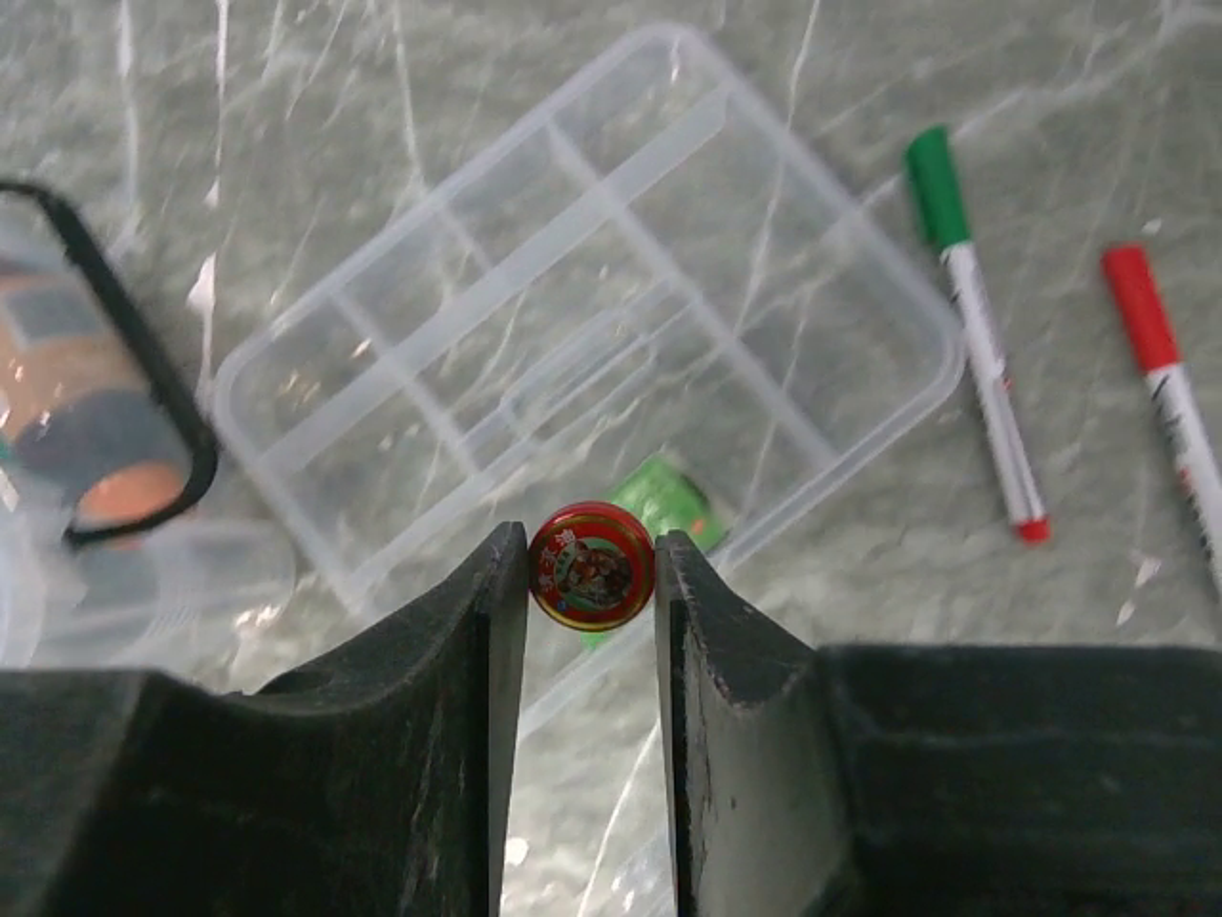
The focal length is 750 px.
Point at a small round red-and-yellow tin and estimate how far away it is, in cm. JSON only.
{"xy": [592, 553], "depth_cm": 15.0}
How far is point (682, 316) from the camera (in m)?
0.261
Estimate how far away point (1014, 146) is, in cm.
25.8
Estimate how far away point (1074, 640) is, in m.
0.242
